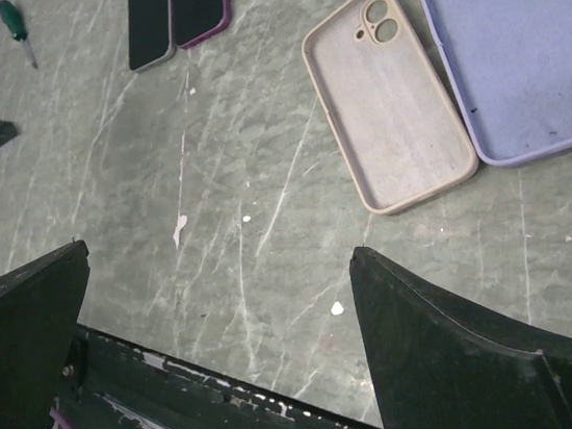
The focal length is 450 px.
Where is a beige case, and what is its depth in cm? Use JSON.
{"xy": [389, 100], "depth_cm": 30.4}
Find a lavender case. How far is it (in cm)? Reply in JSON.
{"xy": [528, 52], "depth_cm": 25.0}
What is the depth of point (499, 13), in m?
0.262
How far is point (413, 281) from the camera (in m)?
0.107
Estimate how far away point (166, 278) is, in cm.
44.0
